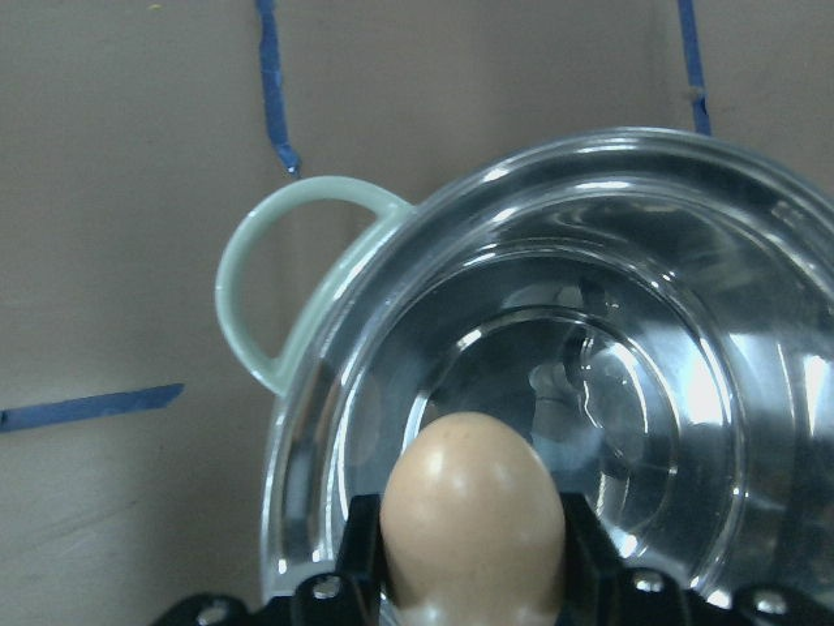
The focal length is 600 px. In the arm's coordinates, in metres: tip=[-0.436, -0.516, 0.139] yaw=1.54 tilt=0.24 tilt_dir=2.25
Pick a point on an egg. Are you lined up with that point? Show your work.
Egg: at (471, 515)
Spot straight below the gripper: (467, 531)
Offset right in the picture ≈ -0.008 m
Offset up in the picture ≈ 0.014 m
Picture right, in the arm's axes = (cos(yaw), sin(yaw)) = (cos(1.54), sin(1.54)) = (0.031, 1.000)
Picture up, in the arm's axes = (-sin(yaw), cos(yaw)) = (-1.000, 0.031)
Move = offset right · picture right + offset up · picture up = -0.008 · (0.031, 1.000) + 0.014 · (-1.000, 0.031) = (-0.014, -0.008) m
Target = tip + move = (-0.436, -0.516) + (-0.014, -0.008) = (-0.450, -0.524) m
Distance to move = √((-0.014)² + (-0.008)²) = 0.016 m
Lined up (within 0.02 m)? 0.016 < 0.02, so yes
